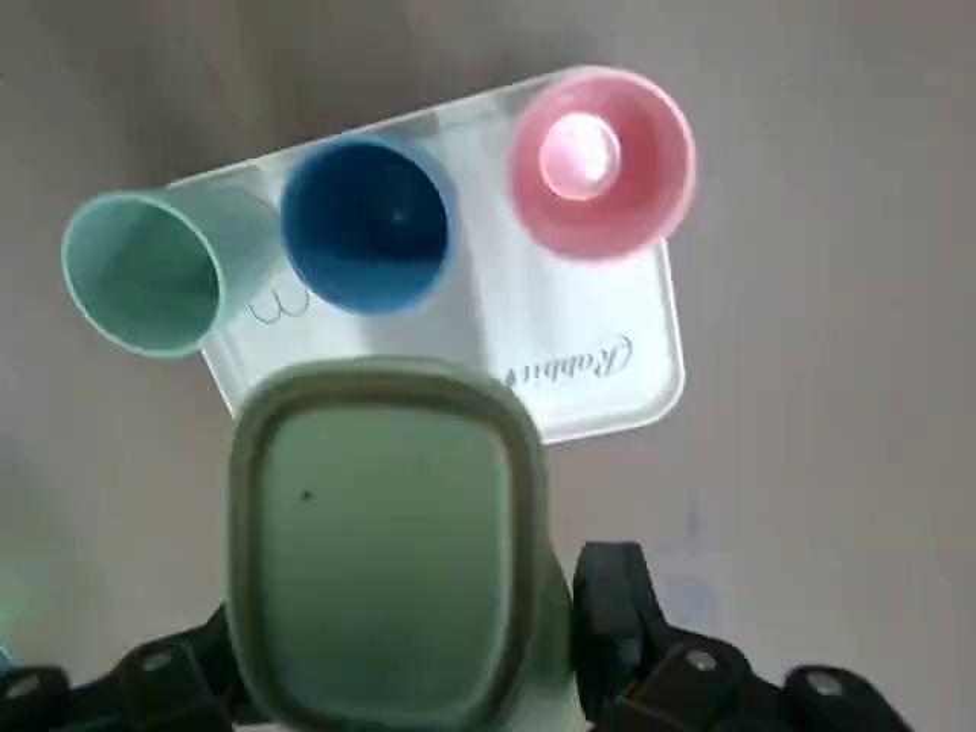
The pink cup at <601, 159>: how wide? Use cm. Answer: roughly 7.6 centimeters
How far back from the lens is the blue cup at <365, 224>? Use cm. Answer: 34.3 centimeters from the camera.
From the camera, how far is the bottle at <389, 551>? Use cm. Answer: 9.7 centimeters, roughly.
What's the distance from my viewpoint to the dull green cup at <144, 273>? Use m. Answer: 0.319 meters, roughly.
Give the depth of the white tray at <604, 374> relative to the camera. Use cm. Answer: 39.0 centimeters, roughly.
